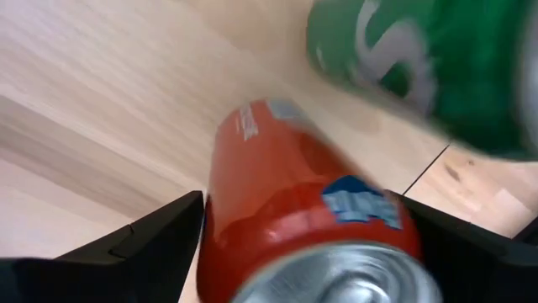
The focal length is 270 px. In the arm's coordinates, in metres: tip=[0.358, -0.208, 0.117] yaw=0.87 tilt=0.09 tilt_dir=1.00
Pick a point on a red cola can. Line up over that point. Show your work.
Red cola can: pixel (311, 238)
Spot straight below the gripper: (293, 200)
Offset right in the image ≈ -0.003 m
Offset up in the image ≈ 0.014 m, ignoring height (the point only appears below the landing spot because of the viewpoint)
Image right, in the arm's axes = (cos(yaw), sin(yaw)) = (cos(0.87), sin(0.87)) = (0.645, 0.764)
Image up, in the arm's axes = (-sin(yaw), cos(yaw)) = (-0.764, 0.645)
Move = offset right × image right + offset up × image up = -0.003 × (0.645, 0.764) + 0.014 × (-0.764, 0.645) = (-0.013, 0.007) m
Goal = tip + move = (0.358, -0.208) + (-0.013, 0.007) = (0.345, -0.201) m
Distance to move = √((-0.013)² + 0.007²) = 0.015 m
Already lined up (within 0.02 m)? 0.015 < 0.02, so yes
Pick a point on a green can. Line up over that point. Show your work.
Green can: pixel (445, 51)
Spot straight below the gripper: (293, 200)
Offset right in the image ≈ 0.022 m
Offset up in the image ≈ 0.056 m
Image right, in the arm's axes = (cos(yaw), sin(yaw)) = (cos(0.87), sin(0.87)) = (0.645, 0.764)
Image up, in the arm's axes = (-sin(yaw), cos(yaw)) = (-0.764, 0.645)
Move = offset right × image right + offset up × image up = 0.022 × (0.645, 0.764) + 0.056 × (-0.764, 0.645) = (-0.029, 0.053) m
Goal = tip + move = (0.358, -0.208) + (-0.029, 0.053) = (0.329, -0.155) m
Distance to move = √((-0.029)² + 0.053²) = 0.060 m
Already lined up (within 0.02 m)? 0.060 ≥ 0.02, so no
